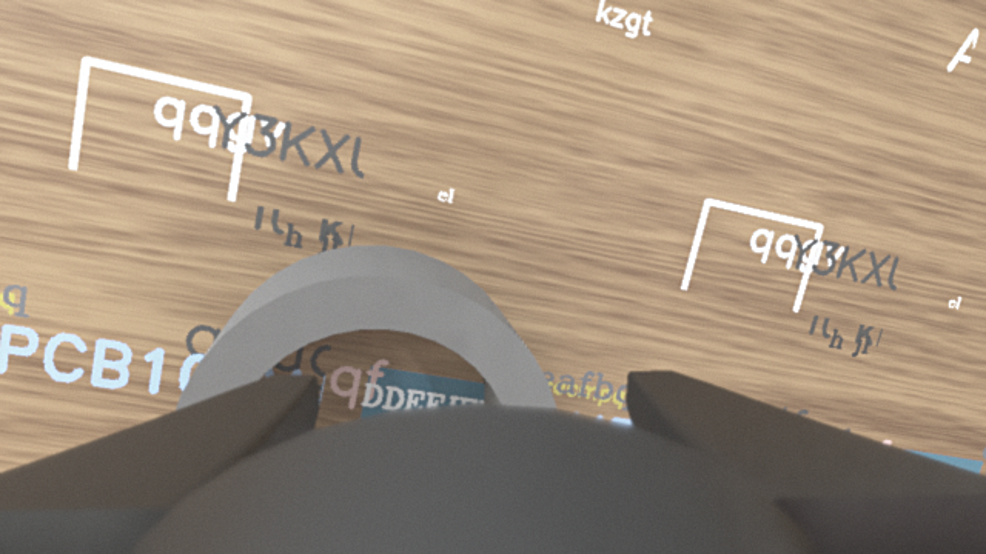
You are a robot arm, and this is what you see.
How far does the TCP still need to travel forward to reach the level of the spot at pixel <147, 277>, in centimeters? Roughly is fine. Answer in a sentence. Counting only the direction the gripper points, the spot at pixel <147, 277> is ahead of the jaw tips by 10 centimeters.
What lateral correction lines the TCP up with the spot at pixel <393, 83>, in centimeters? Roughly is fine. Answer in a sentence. For the fingers to line up with the spot at pixel <393, 83>, the hand should shift 2 centimeters to the left.
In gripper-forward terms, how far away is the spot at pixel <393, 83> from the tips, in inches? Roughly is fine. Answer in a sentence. The axial distance from the jaws to the spot at pixel <393, 83> is 5 inches.
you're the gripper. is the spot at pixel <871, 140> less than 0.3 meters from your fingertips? Yes.
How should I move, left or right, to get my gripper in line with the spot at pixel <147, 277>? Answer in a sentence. Aligning the TCP with the spot at pixel <147, 277> requires a shift to the left.
